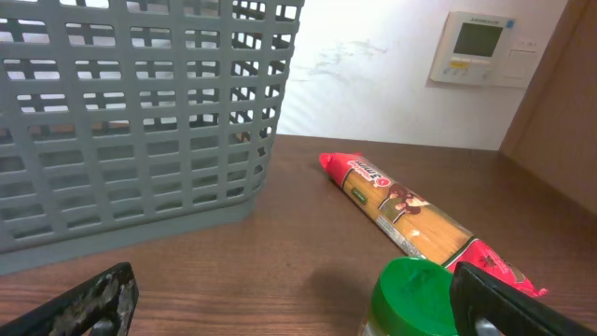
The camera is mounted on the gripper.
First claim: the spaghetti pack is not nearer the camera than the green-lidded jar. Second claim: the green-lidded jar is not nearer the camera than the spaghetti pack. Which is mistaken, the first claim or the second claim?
the second claim
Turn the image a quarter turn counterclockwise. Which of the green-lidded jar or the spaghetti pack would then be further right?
the green-lidded jar
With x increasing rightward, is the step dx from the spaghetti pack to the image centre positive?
no
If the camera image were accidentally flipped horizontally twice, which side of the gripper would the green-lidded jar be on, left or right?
right
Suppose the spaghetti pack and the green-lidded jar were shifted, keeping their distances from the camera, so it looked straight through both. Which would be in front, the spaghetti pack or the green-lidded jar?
the green-lidded jar
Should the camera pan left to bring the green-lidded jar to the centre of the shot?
no
